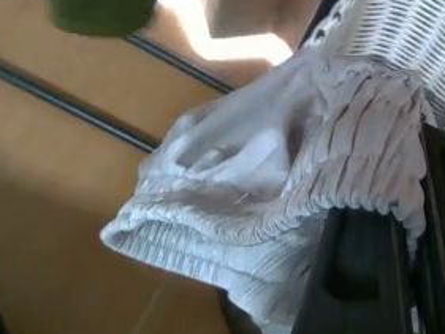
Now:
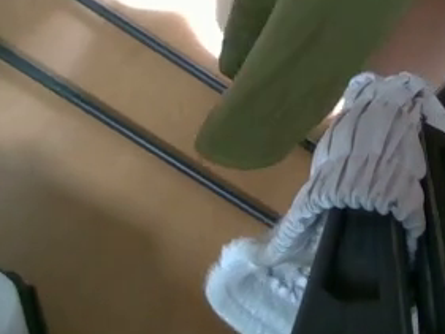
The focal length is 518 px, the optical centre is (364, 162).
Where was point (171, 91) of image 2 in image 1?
[70, 39]
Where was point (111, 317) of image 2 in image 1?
[17, 272]
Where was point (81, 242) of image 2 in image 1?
out of view
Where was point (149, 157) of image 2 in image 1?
[50, 108]
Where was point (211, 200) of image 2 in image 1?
[120, 148]
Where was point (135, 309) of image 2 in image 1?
[43, 262]
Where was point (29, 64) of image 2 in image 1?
out of view
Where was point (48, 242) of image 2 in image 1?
out of view
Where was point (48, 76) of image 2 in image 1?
out of view
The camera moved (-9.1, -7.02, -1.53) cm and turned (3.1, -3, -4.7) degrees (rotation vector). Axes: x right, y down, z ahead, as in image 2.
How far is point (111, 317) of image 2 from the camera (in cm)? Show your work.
In image 1: (17, 272)
Lens distortion: too large to triangulate
Depth ~ 73.5 cm
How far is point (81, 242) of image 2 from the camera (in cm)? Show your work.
In image 1: out of view, so can't triangulate
Depth ~ 75.8 cm
